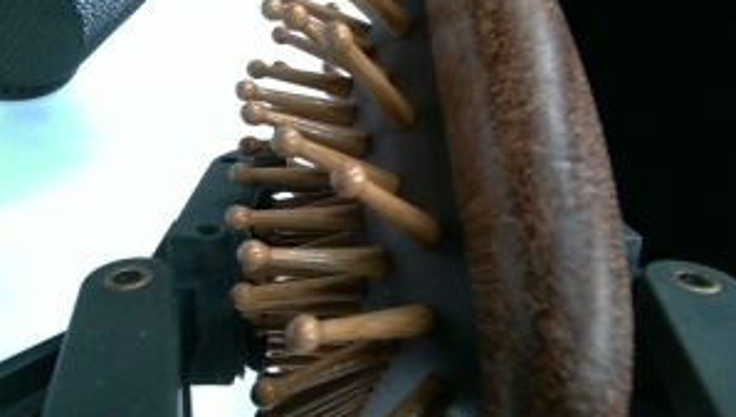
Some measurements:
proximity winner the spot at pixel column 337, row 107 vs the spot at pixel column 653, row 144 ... the spot at pixel column 337, row 107
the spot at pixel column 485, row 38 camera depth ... 6 cm
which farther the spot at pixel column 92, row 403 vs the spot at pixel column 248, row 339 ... the spot at pixel column 248, row 339
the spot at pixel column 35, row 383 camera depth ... 7 cm
